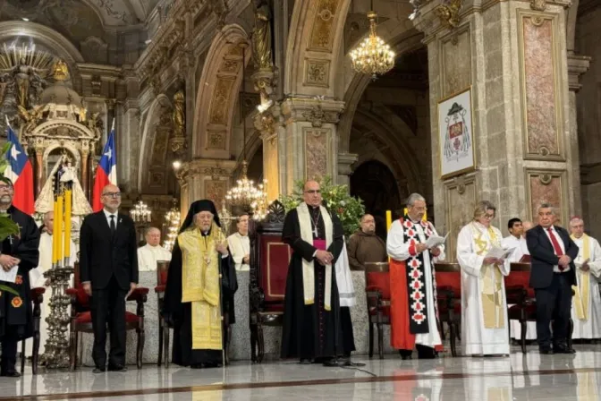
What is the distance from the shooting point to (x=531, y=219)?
404 inches

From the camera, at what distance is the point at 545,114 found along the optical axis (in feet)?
34.1

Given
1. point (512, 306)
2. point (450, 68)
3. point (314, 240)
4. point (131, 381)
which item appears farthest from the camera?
point (450, 68)

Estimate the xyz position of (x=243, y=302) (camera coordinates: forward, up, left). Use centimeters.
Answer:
(911, -96, 53)

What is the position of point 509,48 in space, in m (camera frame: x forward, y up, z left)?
(10.41, 1.63, -2.24)

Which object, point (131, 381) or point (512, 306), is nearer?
point (131, 381)

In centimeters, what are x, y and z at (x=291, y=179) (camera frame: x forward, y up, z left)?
(1611, 35, 16)

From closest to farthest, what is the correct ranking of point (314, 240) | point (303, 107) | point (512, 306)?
point (314, 240)
point (512, 306)
point (303, 107)

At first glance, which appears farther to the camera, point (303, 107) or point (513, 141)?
point (303, 107)

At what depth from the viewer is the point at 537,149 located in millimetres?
10312

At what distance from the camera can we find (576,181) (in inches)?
420

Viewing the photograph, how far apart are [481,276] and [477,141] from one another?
2.59m

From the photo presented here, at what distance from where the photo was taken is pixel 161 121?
86.1ft

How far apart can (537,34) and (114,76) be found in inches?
770

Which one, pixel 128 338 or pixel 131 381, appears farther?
pixel 128 338

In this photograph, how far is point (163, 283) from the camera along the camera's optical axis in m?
8.92

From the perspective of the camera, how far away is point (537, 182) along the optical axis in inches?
404

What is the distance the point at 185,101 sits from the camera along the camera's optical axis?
74.2ft

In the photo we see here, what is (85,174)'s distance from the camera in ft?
78.9

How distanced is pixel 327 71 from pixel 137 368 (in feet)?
29.9

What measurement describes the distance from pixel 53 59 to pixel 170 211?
597cm

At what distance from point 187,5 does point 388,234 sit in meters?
15.3

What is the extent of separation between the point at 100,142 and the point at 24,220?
20.7 m
